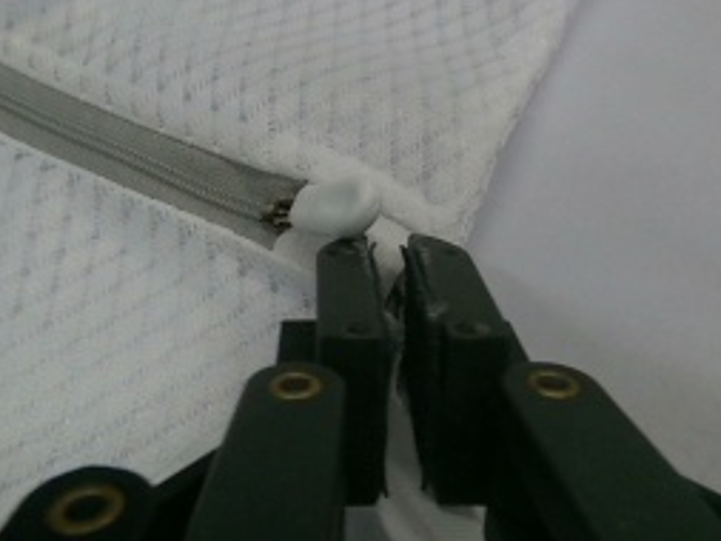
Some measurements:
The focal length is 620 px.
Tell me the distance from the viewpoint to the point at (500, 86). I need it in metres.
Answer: 0.133 metres
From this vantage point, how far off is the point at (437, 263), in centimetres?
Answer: 9.1 centimetres
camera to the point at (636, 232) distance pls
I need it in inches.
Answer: 4.8 inches
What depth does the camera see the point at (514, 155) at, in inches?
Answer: 4.9 inches
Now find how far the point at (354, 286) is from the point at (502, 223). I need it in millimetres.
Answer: 46 millimetres
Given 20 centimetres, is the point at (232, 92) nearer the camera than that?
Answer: yep
